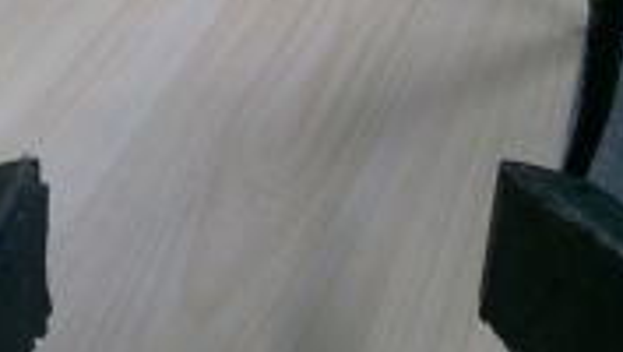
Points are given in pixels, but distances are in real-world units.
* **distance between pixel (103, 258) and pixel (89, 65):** 6 cm
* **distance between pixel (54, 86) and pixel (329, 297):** 9 cm
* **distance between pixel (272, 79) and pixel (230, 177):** 4 cm
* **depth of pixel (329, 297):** 18 cm
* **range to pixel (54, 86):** 20 cm
